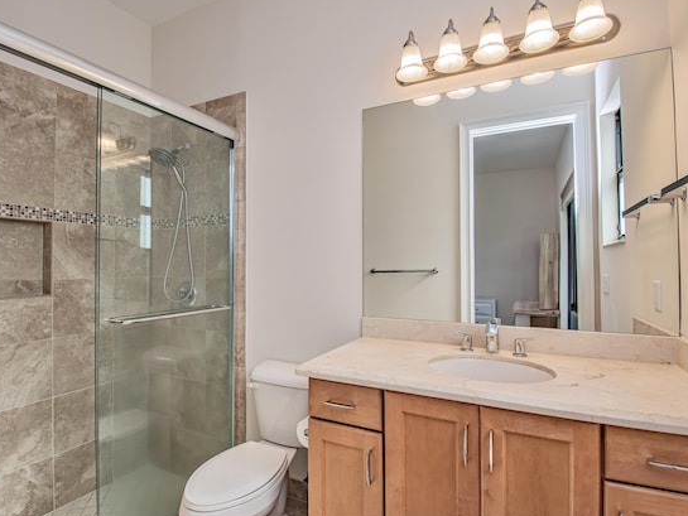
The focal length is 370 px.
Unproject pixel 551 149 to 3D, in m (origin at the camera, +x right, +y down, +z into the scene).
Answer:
(0.84, -0.44, 1.50)

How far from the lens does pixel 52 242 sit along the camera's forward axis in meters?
1.97

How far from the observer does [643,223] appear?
4.43 ft

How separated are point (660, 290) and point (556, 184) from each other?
0.53 meters

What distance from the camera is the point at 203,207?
207 cm

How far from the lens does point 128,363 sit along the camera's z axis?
70.2 inches

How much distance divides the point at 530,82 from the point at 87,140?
2.32 m

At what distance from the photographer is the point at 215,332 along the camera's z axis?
2123mm

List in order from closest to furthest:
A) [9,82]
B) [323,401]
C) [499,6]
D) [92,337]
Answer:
[323,401]
[499,6]
[9,82]
[92,337]

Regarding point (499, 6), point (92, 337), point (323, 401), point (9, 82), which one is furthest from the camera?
point (92, 337)

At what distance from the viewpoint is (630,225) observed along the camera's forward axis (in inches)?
54.4

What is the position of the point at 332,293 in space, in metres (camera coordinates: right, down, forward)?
(-0.06, 0.18, 1.92)

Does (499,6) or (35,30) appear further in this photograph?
(35,30)

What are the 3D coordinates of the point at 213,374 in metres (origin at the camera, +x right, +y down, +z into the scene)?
(-0.74, 0.66, 2.13)

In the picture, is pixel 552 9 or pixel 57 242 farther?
pixel 57 242

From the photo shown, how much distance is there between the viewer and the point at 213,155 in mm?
2125

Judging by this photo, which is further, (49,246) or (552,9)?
(49,246)

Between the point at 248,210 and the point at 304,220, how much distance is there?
39 cm

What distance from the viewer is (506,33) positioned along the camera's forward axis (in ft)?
5.01

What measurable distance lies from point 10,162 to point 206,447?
69.1 inches

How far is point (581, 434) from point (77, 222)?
96.9 inches

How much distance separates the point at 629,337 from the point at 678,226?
42 cm

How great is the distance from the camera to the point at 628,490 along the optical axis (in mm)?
903
